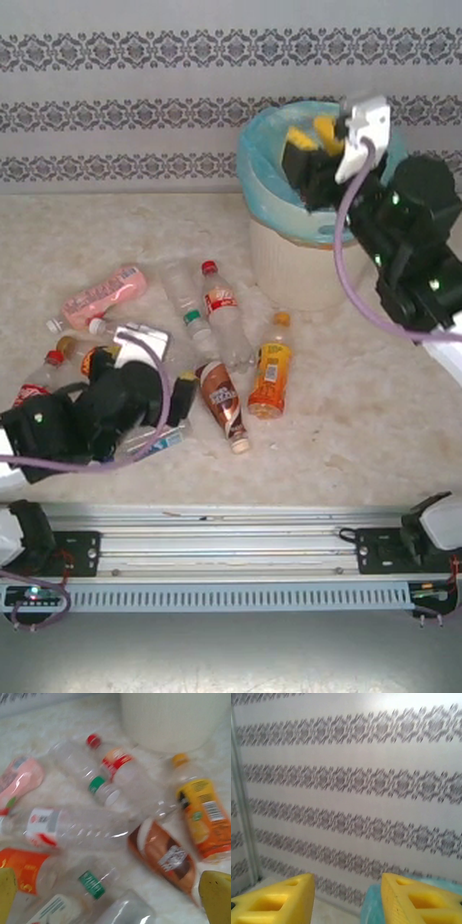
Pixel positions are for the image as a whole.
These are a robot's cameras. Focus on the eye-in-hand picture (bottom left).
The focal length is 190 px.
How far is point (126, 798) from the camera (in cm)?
37.0
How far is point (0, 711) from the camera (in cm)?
52.7
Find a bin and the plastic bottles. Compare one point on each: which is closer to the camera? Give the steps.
Bin: pixel (172, 717), depth ≈ 34.1 cm
Plastic bottles: pixel (80, 828), depth ≈ 28.8 cm
Comparison: 28.8 < 34.1
Closer: plastic bottles
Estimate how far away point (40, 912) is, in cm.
23.0
